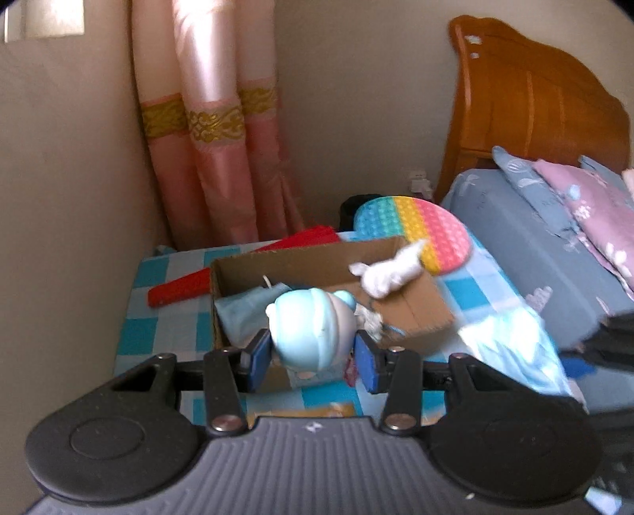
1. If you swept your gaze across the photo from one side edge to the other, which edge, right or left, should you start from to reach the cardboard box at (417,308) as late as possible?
Left
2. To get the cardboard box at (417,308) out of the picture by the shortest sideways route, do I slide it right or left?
Right
